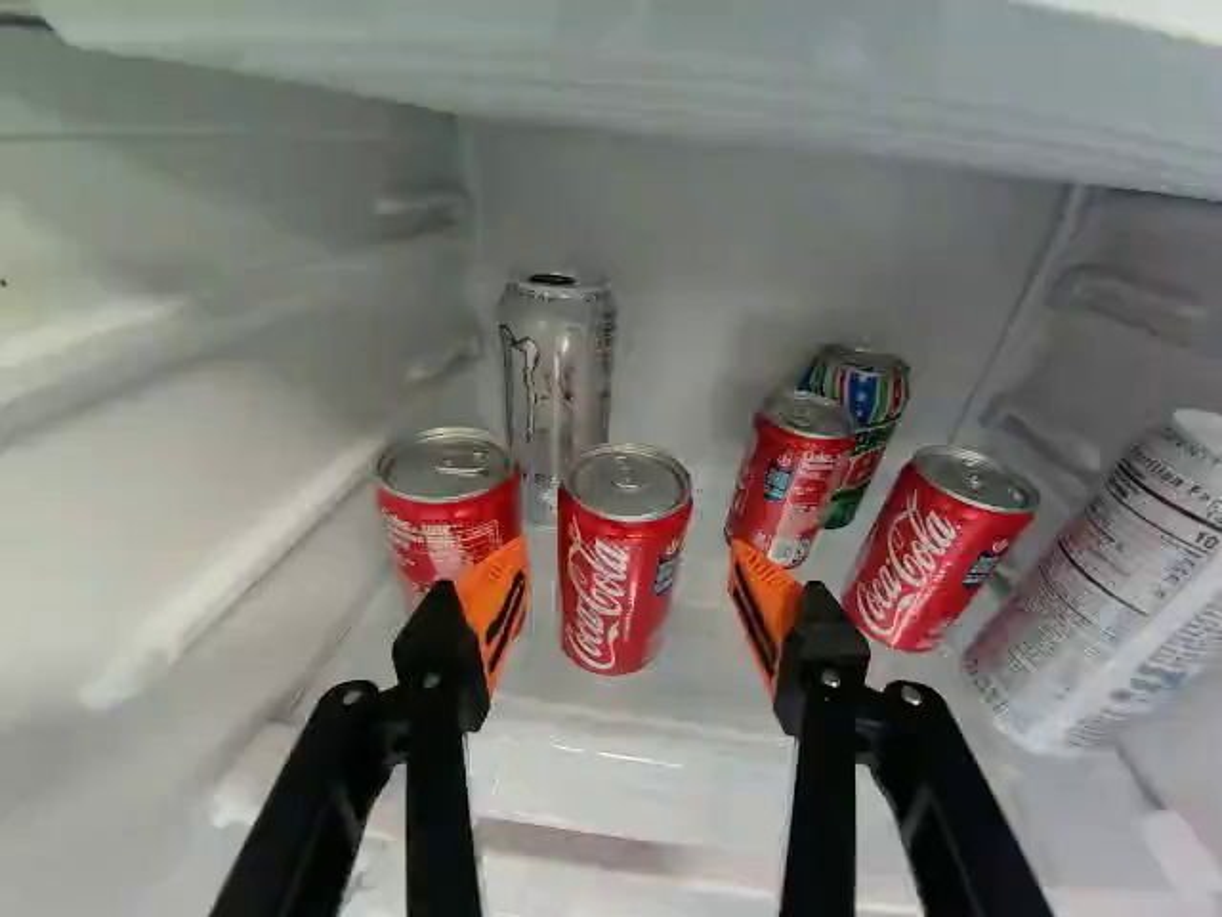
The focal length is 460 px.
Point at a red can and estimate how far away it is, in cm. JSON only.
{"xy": [615, 608], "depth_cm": 19.4}
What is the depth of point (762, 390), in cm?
33.7
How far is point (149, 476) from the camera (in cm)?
13.1
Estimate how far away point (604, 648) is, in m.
0.211
